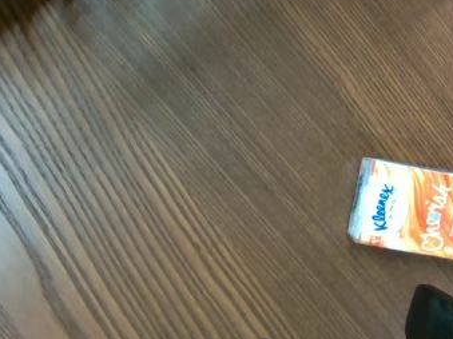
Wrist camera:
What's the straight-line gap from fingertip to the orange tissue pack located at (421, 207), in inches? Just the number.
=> 8.3
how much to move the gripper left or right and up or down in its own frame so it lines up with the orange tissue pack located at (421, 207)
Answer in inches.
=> right: 5.4 and down: 2.6
